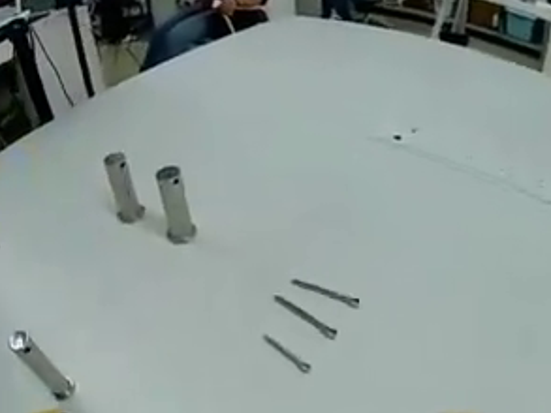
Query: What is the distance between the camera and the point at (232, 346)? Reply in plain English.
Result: It's roughly 249 mm from the lens.
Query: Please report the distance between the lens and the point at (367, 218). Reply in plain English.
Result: Around 349 mm.
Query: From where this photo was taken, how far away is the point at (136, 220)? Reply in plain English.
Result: Around 352 mm.
